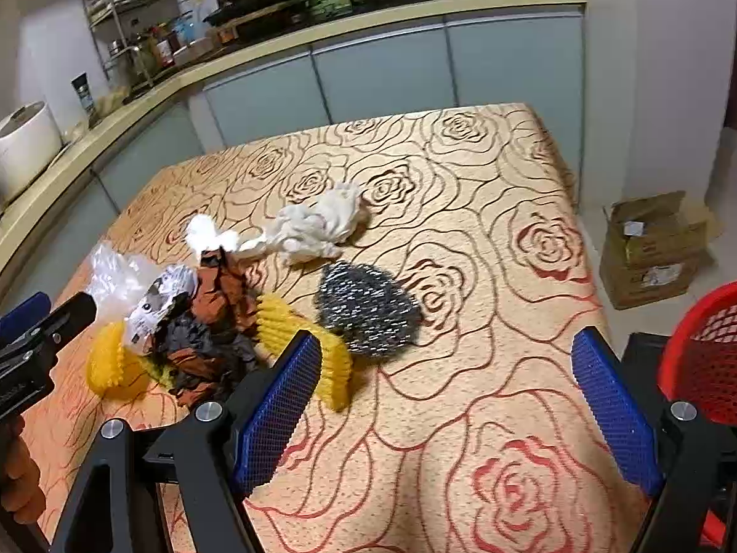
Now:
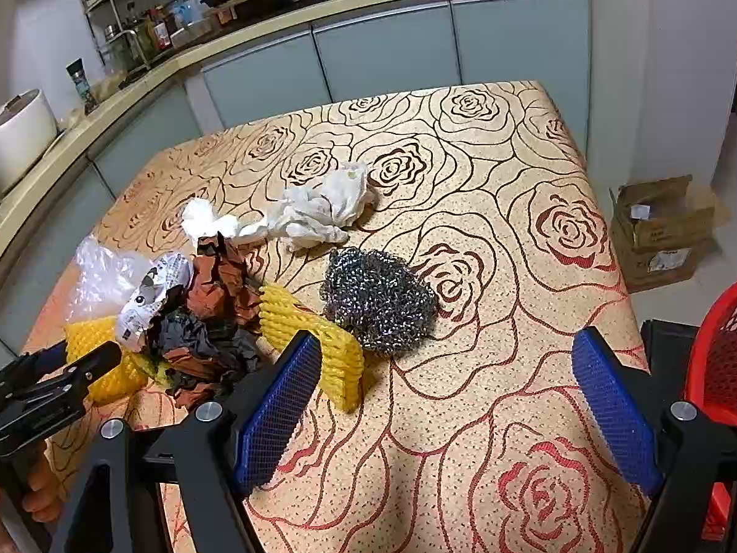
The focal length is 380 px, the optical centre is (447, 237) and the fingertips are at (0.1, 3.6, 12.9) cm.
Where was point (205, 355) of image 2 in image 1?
[208, 356]
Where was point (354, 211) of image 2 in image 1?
[347, 228]
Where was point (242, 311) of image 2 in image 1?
[241, 318]
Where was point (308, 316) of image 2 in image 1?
[301, 322]
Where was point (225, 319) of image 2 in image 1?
[226, 325]
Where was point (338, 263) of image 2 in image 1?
[330, 275]
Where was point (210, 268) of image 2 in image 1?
[212, 279]
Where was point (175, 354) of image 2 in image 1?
[180, 354]
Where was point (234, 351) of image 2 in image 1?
[234, 354]
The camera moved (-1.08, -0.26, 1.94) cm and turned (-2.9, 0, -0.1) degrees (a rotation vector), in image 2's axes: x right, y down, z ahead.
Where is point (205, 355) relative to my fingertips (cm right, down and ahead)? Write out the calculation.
Same point in image 1: (208, 356)
Lens distortion: too large to triangulate
Depth by eye ≈ 15.2 cm
Right of the camera ≈ -11.8 cm
Down from the camera ≈ 5.8 cm
Offset = (right, down, depth) - fingertips = (-11.8, 5.8, 15.2) - (0.1, 3.6, 12.9) = (-11.9, 2.2, 2.3) cm
Between the fingers? no
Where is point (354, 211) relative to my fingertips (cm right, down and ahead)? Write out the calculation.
Same point in image 1: (347, 228)
Lens distortion: small
With the camera's turn undone = (347, 228) rotated by (2.9, 0, 0.1) degrees = (347, 209)
Disparity in x = 347 - 354 = -7 px, too small to triangulate
Depth by eye ≈ 27.7 cm
Right of the camera = (x - centre x) · depth / focal length = (354 - 447) · 27.7 / 380 = -6.8 cm
Down from the camera = (y - centre y) · depth / focal length = (211 - 237) · 27.7 / 380 = -1.9 cm
Offset = (right, down, depth) - fingertips = (-6.8, -1.9, 27.7) - (0.1, 3.6, 12.9) = (-6.9, -5.5, 14.8) cm
Between the fingers? no
